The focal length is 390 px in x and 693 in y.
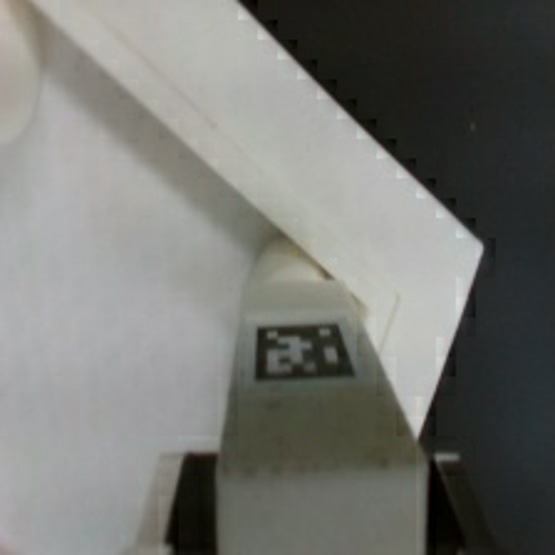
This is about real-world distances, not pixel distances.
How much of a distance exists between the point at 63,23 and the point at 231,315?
7.8 centimetres

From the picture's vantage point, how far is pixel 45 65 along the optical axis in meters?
0.137

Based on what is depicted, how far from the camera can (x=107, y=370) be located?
0.155 m

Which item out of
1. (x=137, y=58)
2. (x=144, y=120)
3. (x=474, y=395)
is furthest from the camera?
(x=474, y=395)

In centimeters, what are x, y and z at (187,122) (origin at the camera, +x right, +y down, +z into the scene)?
(-2.8, -2.5, 11.6)

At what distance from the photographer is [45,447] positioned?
0.520ft

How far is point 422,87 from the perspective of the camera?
5.77 inches

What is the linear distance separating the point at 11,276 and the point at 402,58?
0.502 ft

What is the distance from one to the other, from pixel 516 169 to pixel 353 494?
0.129 m

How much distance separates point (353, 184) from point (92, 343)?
105 millimetres

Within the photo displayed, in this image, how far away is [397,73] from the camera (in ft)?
0.477

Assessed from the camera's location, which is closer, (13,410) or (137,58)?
(137,58)

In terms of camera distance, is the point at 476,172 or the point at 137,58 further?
the point at 476,172

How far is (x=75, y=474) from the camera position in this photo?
161 mm

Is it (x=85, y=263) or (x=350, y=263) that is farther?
(x=85, y=263)

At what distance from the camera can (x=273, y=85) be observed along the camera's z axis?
0.381ft

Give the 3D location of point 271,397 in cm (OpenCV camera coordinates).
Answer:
(-0.2, 1.3, 7.3)

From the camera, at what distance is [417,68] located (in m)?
0.145

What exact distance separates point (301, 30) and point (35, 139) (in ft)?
0.320

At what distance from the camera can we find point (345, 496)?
61 mm

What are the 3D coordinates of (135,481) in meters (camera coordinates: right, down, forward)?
(-0.061, 0.049, 0.163)

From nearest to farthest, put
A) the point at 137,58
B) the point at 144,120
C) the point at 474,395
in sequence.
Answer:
1. the point at 137,58
2. the point at 144,120
3. the point at 474,395
